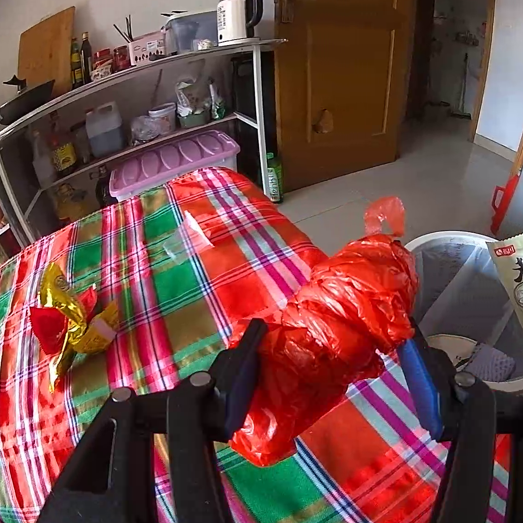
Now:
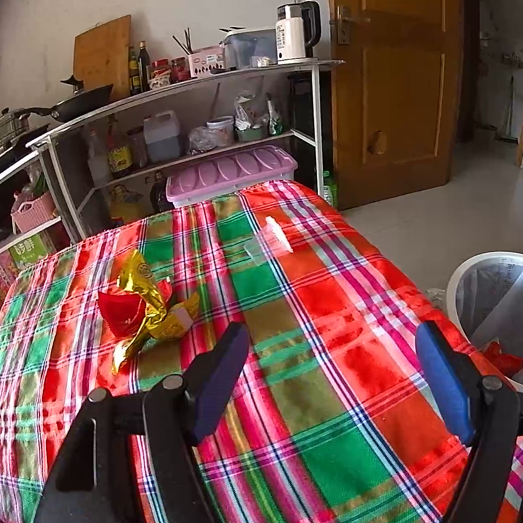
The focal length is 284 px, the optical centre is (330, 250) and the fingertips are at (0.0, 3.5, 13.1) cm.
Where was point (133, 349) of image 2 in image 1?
[63, 365]
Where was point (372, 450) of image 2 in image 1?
[300, 467]
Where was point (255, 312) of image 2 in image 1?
[175, 316]
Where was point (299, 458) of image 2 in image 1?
[225, 477]
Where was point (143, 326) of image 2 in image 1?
[67, 342]
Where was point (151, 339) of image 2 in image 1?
[78, 354]
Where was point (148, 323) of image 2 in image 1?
[71, 338]
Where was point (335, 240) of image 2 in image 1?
[260, 230]
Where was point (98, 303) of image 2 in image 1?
[31, 319]
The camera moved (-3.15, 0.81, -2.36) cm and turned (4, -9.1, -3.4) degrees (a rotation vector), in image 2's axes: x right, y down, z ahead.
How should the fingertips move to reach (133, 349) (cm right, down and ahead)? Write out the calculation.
Same point in image 1: (63, 365)
Lens distortion: too large to triangulate
Depth by eye ≈ 18.1 cm
Right of the camera ≈ -16.2 cm
Down from the camera ≈ 8.1 cm
From the fingertips = (right, down, depth) − fingertips = (-16.2, 8.1, 18.1) − (0.0, 3.5, 13.1) = (-16.2, 4.6, 5.0) cm
Between the fingers? no
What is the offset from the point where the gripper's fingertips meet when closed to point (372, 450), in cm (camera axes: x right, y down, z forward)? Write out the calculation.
Same point in image 1: (300, 467)
Lens distortion: too large to triangulate
Depth by eye ≈ 14.6 cm
Right of the camera ≈ 2.6 cm
Down from the camera ≈ 12.7 cm
From the fingertips = (right, down, depth) − fingertips = (2.6, 12.7, 14.6) − (0.0, 3.5, 13.1) = (2.6, 9.2, 1.5) cm
Between the fingers? no
